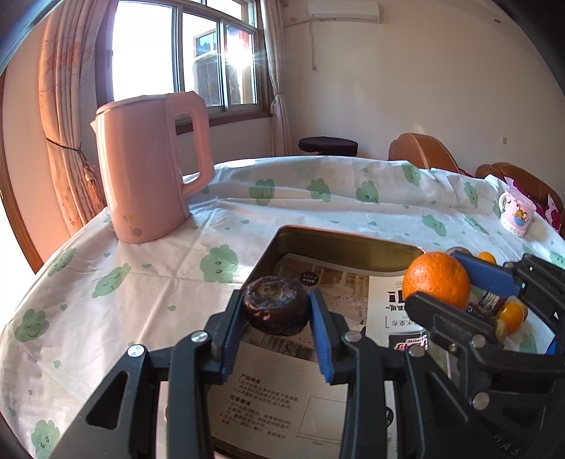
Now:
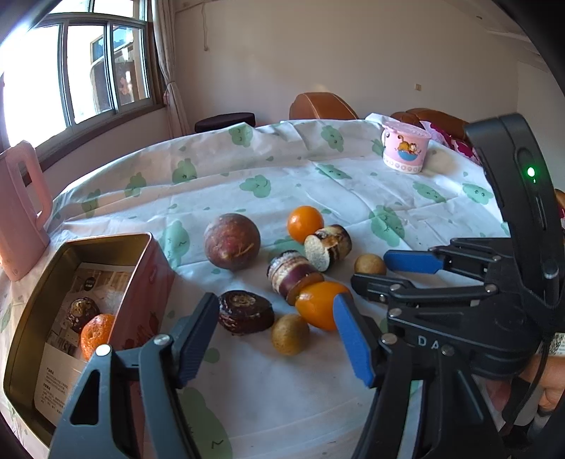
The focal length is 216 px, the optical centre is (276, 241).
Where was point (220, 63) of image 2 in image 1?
[327, 85]
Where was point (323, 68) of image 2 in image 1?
[423, 109]
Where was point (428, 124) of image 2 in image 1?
[511, 181]
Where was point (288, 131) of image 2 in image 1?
[443, 180]
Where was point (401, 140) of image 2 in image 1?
[518, 208]
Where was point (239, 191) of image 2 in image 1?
[423, 225]
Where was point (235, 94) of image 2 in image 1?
[339, 119]
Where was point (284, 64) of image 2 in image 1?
[387, 99]
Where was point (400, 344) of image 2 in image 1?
on the gripper
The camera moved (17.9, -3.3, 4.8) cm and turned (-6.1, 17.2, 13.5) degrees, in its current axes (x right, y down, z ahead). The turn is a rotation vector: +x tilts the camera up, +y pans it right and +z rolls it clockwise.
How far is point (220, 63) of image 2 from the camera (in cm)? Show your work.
In image 1: (327, 85)
Lens distortion: too large to triangulate
Estimated depth ≈ 166.7 cm
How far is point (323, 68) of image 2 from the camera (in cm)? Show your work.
In image 1: (423, 109)
Lens distortion: too large to triangulate
Estimated depth ≈ 173.5 cm
